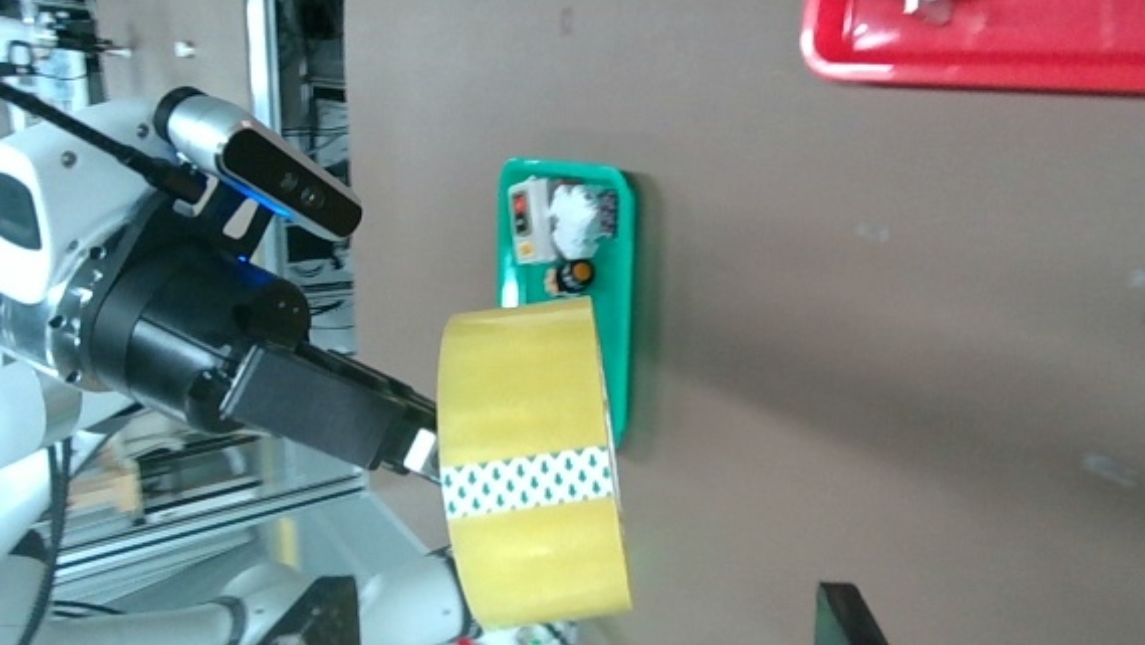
1. the tape how wide
Give it in centimetres. Number only.
5.3
2. So how long's the tape, in centimetres? Number only.
10.5
3. Give me the depth of the green tray seen at (519, 282). Give it in centimetres. Number only.
103.4
4. Please report the distance between the lens and the tape. Give it in centimetres. Number only.
24.0
5. How far would I have to move to get from the green tray seen at (519, 282) to the red tray seen at (1077, 23) in a straight line, in centimetres? Number only.
71.2
